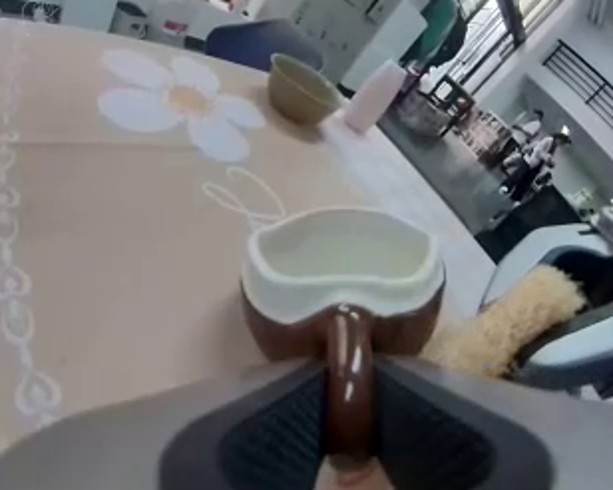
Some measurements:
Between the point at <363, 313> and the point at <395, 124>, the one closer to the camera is the point at <363, 313>.
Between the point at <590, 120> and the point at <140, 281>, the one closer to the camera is the point at <140, 281>.
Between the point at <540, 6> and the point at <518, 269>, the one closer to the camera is the point at <518, 269>.
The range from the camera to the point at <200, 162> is 23.0 centimeters.
